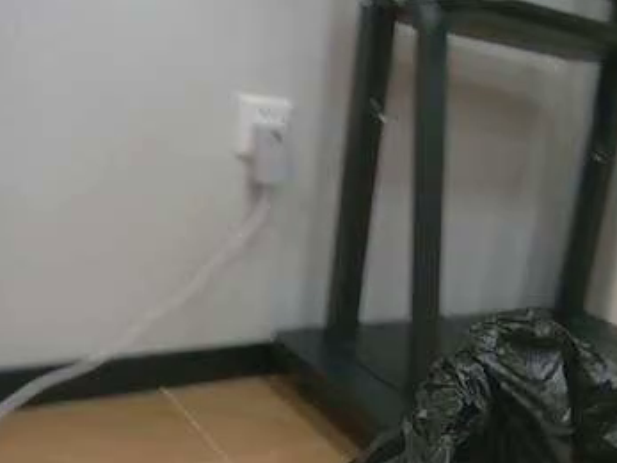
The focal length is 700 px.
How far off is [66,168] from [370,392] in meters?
0.475

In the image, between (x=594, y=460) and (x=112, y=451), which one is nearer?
(x=594, y=460)

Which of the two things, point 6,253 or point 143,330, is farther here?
point 143,330

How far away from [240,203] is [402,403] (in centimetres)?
38.5

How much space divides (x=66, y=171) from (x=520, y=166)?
814 millimetres

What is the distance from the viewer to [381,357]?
3.363ft

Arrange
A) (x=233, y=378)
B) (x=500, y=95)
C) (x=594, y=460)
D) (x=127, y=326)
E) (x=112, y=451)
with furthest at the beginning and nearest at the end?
(x=500, y=95) → (x=233, y=378) → (x=127, y=326) → (x=112, y=451) → (x=594, y=460)

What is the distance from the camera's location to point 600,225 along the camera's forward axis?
1269 millimetres

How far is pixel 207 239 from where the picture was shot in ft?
3.407

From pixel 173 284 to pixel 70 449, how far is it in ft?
0.888

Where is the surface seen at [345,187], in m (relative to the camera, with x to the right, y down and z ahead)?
(0.055, -0.060, 1.018)

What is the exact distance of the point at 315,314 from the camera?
1.162 metres

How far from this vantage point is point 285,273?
111.7 cm

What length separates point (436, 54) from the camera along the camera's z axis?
87.0cm

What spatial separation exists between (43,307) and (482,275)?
2.595ft

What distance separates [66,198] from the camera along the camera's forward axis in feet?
3.063

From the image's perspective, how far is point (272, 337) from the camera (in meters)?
1.128

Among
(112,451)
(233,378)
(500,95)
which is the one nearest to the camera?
(112,451)

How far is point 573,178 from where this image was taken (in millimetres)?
1418

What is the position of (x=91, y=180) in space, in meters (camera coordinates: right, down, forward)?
(-0.274, -0.061, 0.945)

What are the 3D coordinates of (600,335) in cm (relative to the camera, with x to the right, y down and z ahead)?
(53.0, 18.7, 121.6)

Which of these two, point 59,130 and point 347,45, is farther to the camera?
point 347,45

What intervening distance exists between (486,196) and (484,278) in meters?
0.163
